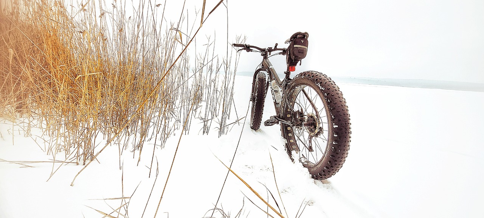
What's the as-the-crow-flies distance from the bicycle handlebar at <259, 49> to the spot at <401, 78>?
about 1.06 m
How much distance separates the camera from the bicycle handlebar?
about 2.07 m
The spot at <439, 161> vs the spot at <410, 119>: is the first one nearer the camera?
yes
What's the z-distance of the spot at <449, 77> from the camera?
about 1.35 m
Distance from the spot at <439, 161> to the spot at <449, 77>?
about 0.47 m
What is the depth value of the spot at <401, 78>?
about 1.53 m
